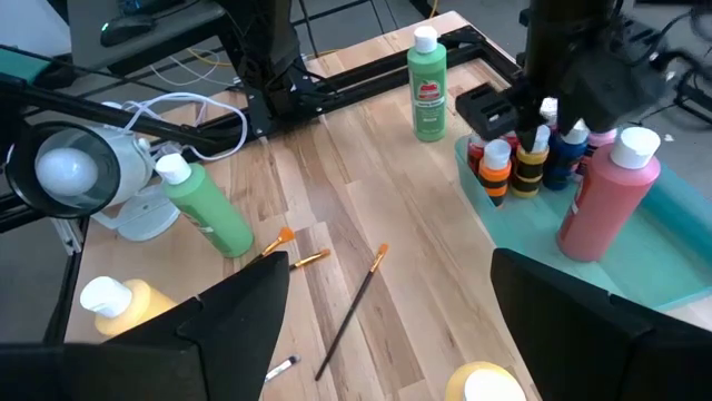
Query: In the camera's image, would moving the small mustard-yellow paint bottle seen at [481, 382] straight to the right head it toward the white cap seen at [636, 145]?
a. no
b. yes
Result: b.
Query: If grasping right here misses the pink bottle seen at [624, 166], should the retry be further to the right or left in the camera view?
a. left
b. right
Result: b.
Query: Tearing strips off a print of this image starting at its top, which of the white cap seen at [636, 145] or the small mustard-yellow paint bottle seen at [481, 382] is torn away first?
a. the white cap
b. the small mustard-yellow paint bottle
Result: a.
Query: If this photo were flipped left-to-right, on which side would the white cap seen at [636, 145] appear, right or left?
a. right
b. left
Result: b.
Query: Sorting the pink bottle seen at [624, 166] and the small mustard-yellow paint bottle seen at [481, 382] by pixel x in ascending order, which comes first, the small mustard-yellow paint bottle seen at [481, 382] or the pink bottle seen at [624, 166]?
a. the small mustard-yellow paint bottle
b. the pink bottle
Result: a.
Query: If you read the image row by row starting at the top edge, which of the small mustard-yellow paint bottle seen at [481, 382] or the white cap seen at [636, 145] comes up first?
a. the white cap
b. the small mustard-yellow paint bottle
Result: a.
